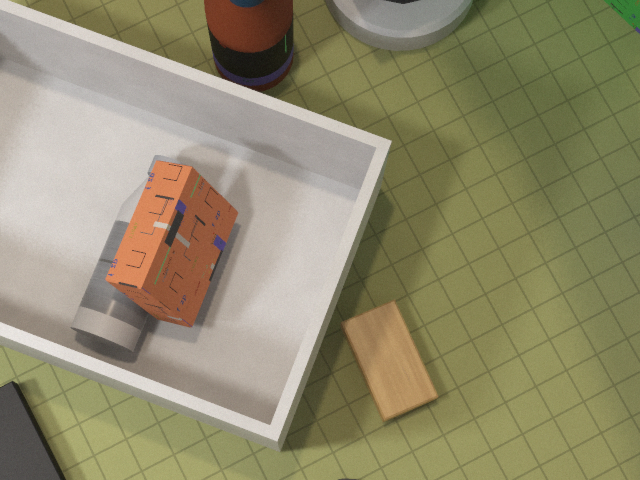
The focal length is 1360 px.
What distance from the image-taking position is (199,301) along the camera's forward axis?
91.0 cm

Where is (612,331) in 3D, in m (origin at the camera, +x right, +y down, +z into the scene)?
(0.205, 0.064, 0.949)

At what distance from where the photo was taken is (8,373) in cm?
93.7

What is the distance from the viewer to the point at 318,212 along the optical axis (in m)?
0.961

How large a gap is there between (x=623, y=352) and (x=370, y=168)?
240 millimetres

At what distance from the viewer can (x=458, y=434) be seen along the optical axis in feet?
3.061

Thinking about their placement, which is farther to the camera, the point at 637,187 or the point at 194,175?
the point at 637,187

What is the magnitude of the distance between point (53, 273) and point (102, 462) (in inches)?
5.36

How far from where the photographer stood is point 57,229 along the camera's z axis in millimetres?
956

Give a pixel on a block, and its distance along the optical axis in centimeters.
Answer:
(388, 360), 92.2 centimeters

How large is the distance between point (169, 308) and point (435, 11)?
0.934ft

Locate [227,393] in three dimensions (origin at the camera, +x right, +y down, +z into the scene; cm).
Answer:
(-6.4, 10.6, 93.3)

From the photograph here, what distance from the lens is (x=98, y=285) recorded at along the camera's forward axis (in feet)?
2.970

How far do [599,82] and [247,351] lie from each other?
322 millimetres

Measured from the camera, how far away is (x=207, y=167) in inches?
38.05

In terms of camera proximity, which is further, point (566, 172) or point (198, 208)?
point (566, 172)

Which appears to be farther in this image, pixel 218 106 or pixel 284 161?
pixel 284 161

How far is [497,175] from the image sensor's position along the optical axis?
97.1cm
